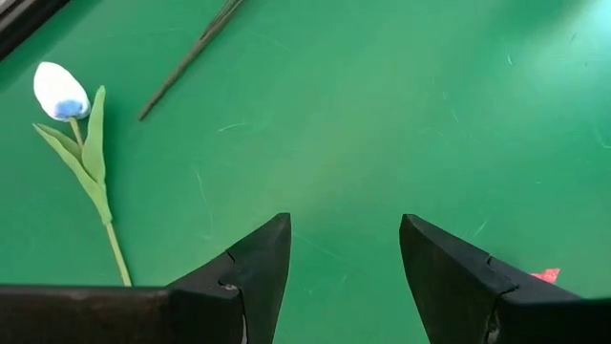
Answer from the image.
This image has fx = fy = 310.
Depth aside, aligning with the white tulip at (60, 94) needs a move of 8.5 inches left and 1.3 inches up.
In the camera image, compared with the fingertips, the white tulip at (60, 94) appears higher.
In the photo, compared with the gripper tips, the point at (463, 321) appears lower.
